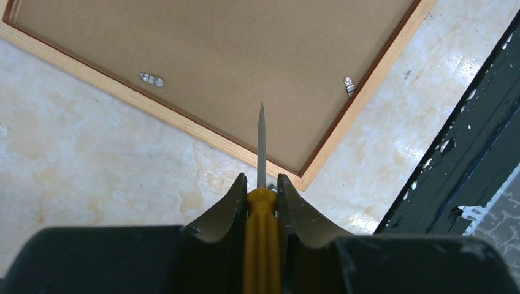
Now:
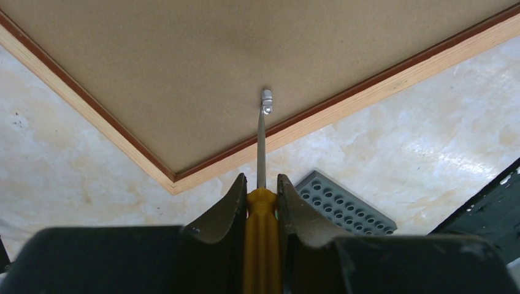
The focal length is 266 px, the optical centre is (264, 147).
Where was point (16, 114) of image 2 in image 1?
[0, 123]
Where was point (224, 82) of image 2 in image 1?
[193, 104]
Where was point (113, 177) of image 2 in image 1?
[77, 191]
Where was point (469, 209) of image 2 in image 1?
[387, 224]
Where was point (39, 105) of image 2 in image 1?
[26, 116]
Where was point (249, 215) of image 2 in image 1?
moved
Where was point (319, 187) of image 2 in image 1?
hidden
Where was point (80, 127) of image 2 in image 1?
[58, 139]
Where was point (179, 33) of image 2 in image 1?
[164, 65]
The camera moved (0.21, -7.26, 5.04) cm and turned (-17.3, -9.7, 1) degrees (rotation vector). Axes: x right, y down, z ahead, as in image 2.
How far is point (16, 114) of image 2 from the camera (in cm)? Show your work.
Match in image 1: (0, 123)
Lens distortion: small
Corrected for the turn = (0, 123) rotated by (17.3, 9.7, -1) degrees = (63, 51)
Disparity in y = 51 - 114 = -63 px
Pixels from centre = 51 - 147 = -96 px
Depth = (focal length * move down - pixels from centre * move ahead) / disparity = (266 * (-7.26) - (-96) * 5.04) / (-63) = (-1931.16 - (-483.84)) / (-63) = -1447.32 / (-63) = 23.0 cm
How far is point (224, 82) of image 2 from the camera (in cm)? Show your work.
Match in image 1: (193, 104)
Lens distortion: small
Corrected for the turn = (193, 104) rotated by (17.3, 9.7, -1) degrees = (234, 18)
Disparity in y = 18 - 82 = -64 px
Pixels from centre = 18 - 147 = -129 px
Depth = (focal length * move down - pixels from centre * move ahead) / disparity = (266 * (-7.26) - (-129) * 5.04) / (-64) = (-1931.16 - (-650.16)) / (-64) = -1281 / (-64) = 20.0 cm
